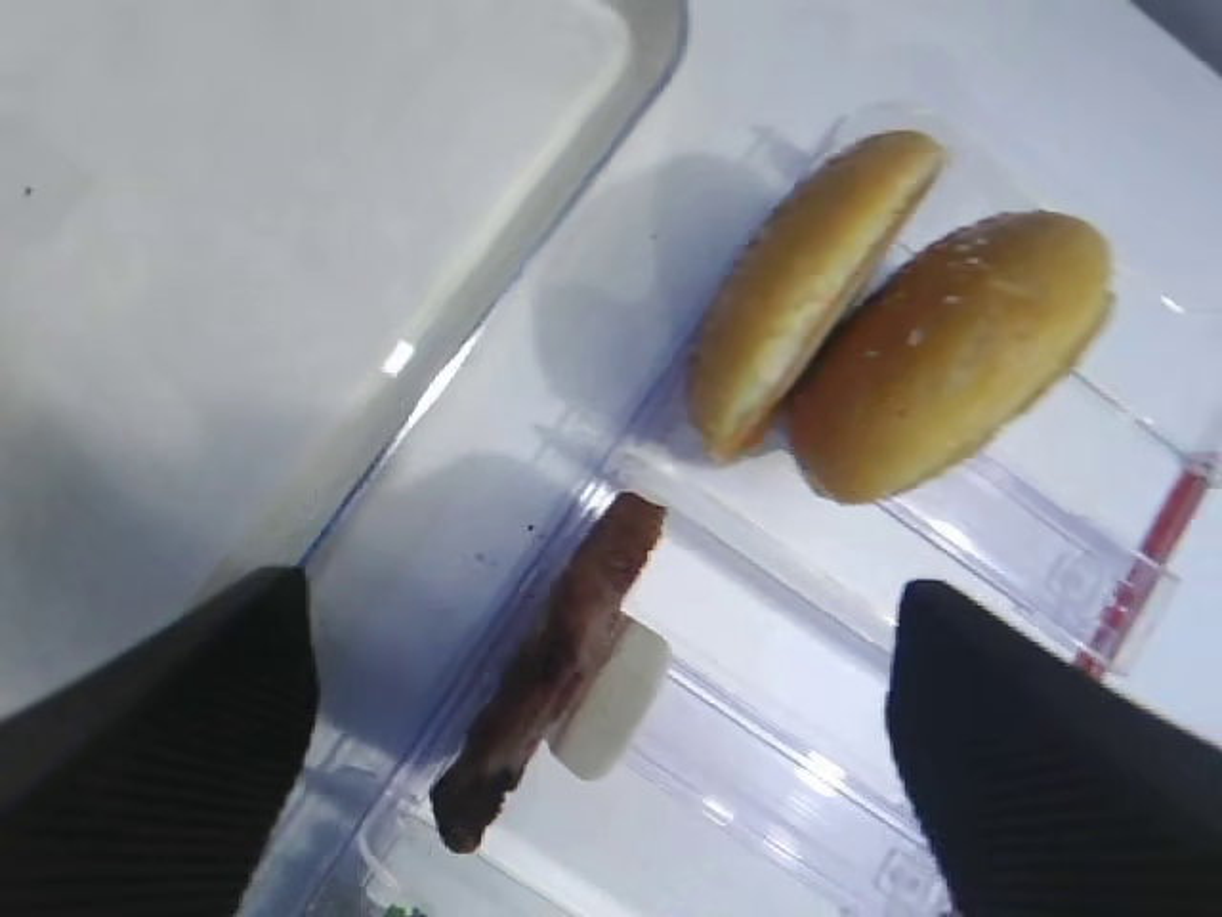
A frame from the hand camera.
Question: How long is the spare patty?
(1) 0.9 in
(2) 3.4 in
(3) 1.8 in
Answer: (2)

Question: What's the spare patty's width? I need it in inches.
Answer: 0.6 in.

